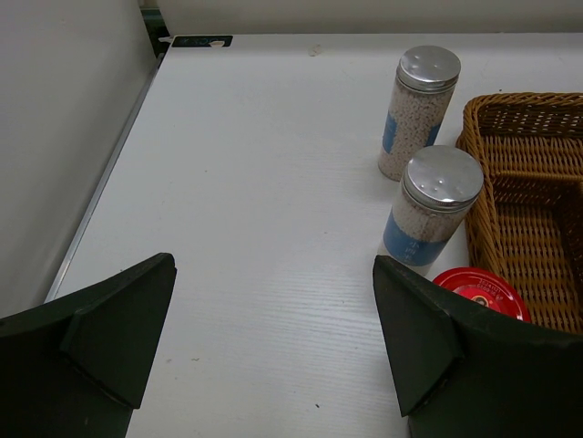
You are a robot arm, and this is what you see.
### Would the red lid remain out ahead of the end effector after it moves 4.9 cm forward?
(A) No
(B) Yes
(A) No

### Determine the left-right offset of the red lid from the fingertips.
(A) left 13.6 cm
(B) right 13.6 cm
(B) right 13.6 cm

